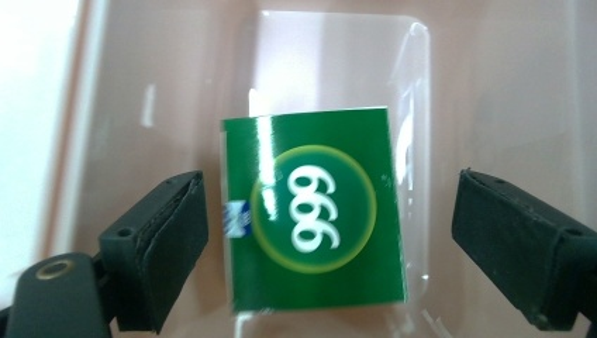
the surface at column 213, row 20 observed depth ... 23cm
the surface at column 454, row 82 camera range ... 22cm
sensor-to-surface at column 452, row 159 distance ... 22cm
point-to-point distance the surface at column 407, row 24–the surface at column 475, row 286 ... 19cm
